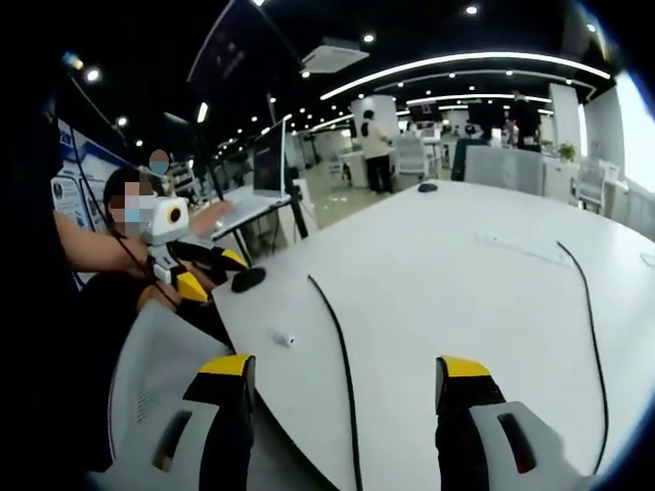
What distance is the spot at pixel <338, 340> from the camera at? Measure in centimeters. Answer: Approx. 32.0 cm
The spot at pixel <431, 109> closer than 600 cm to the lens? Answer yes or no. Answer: Yes
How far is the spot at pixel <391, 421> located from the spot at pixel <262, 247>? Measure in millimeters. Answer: Approx. 2468 mm
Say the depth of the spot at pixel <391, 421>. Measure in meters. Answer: Approx. 0.188 m
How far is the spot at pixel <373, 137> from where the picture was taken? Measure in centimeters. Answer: Approx. 319.9 cm
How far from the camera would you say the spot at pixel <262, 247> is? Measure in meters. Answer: Approx. 2.453 m
